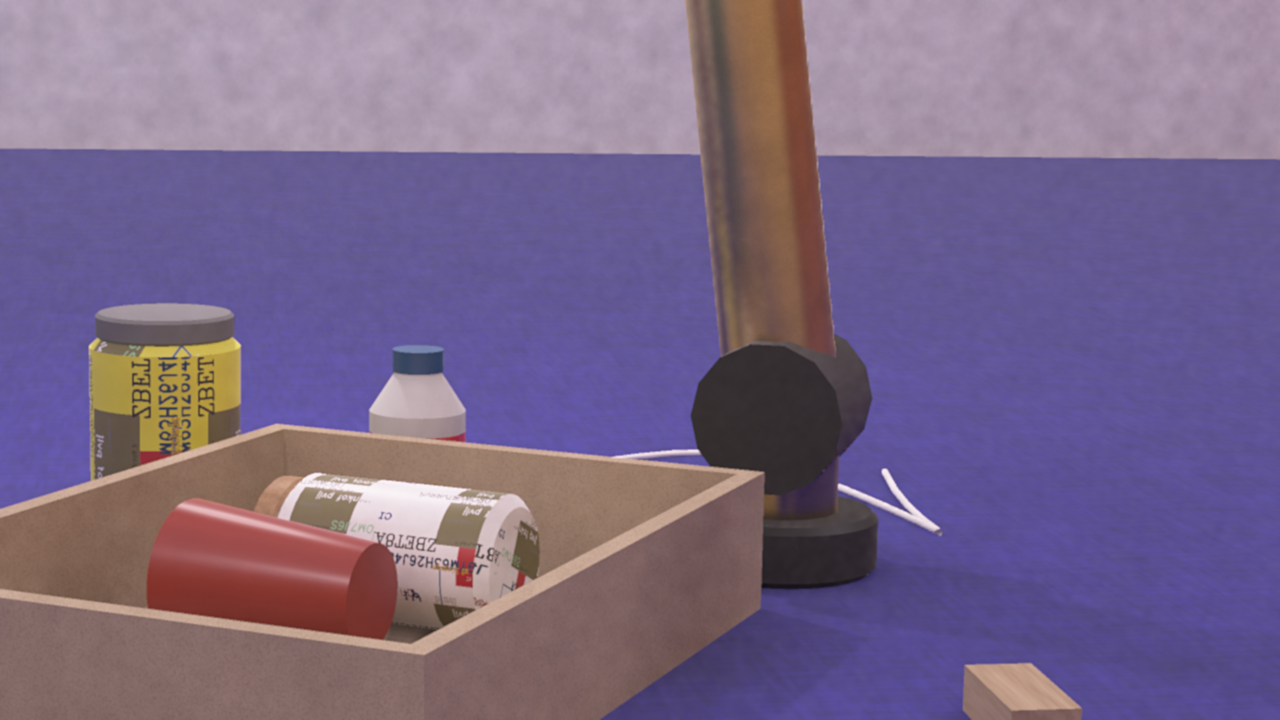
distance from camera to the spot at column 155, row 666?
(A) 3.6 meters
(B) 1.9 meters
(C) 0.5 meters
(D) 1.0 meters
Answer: D
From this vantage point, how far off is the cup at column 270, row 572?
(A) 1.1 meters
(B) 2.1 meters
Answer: A
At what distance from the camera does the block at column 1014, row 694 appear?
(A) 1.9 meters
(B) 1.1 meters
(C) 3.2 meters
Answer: B
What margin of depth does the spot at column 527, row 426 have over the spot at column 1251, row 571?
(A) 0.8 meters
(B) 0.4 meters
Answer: B
